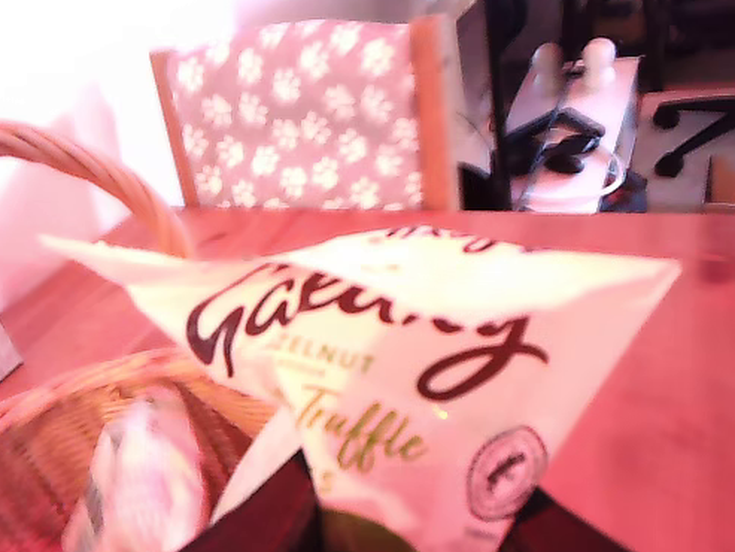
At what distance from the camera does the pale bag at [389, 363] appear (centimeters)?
About 9.9 centimeters.
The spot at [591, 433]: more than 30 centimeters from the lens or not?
yep
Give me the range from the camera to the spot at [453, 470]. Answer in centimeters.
9.1 centimeters or so.
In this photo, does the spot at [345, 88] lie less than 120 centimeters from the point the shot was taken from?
yep
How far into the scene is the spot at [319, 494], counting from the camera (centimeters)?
Roughly 9.9 centimeters.
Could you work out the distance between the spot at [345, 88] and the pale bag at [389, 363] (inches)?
roughly 22.0 inches
